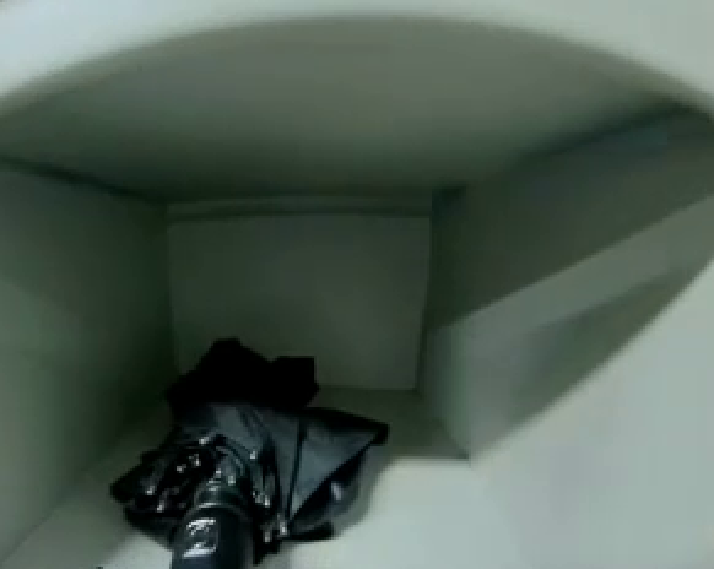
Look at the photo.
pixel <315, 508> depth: 180 millimetres.
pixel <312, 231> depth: 415 millimetres.
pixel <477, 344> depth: 305 millimetres.
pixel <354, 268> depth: 424 millimetres.
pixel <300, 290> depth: 418 millimetres.
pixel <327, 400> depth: 392 millimetres.
